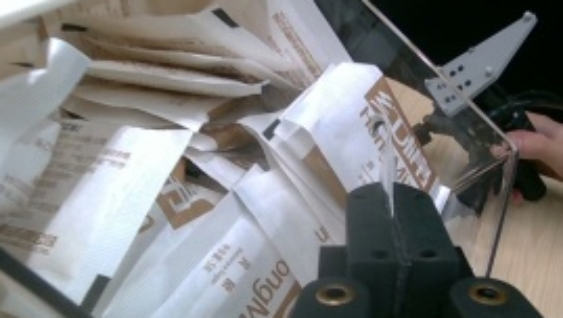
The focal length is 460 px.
Which has the larger distance to the camera, point (x=3, y=187) or point (x=547, y=243)? Reply in plain English.
That would be point (x=547, y=243).

Guess how far point (x=312, y=124) is from the lens. Reply in plain English.
Roughly 13.6 centimeters.

I wonder if point (x=281, y=3) is further away from the camera than point (x=55, y=128). (Y/N)
Y

What distance separates point (x=191, y=178) from the camera? Reply in plain English.
13.7 centimeters.

Check whether the distance from the camera to point (x=317, y=99) is below 30 centimeters. (Y/N)
Y

How much is the distance from point (x=55, y=128) to point (x=281, y=3)? Reply in plain English.
Around 8.7 centimeters, point to point.

How much distance lies between point (x=547, y=243) and point (x=3, y=187), point to point? Reply in plain English.
Estimated: 41.0 centimeters.

